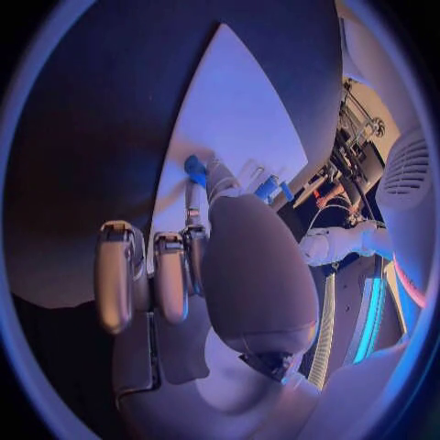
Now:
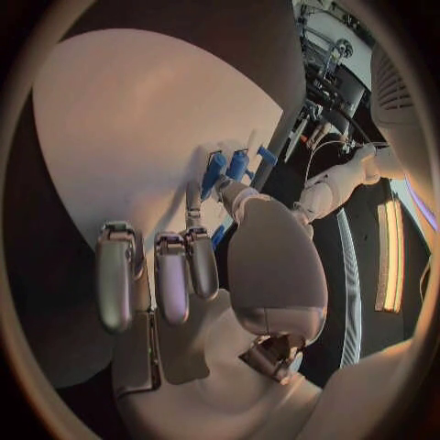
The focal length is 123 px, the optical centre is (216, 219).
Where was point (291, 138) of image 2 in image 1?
[306, 189]
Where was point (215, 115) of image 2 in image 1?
[269, 143]
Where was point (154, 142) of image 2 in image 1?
[236, 137]
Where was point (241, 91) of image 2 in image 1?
[288, 135]
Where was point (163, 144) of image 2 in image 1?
[239, 142]
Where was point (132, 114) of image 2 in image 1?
[238, 113]
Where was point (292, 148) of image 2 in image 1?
[304, 198]
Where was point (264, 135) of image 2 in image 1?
[288, 173]
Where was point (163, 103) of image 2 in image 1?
[252, 119]
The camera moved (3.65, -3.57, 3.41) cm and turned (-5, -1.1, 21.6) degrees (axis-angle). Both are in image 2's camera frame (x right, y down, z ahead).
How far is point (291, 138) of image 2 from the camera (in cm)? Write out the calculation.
Same point in image 1: (306, 189)
Lens distortion: too large to triangulate
Depth by eye ≈ 131.9 cm
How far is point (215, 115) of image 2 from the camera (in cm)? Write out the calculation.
Same point in image 1: (269, 143)
Lens distortion: too large to triangulate
Depth by eye ≈ 10.0 cm
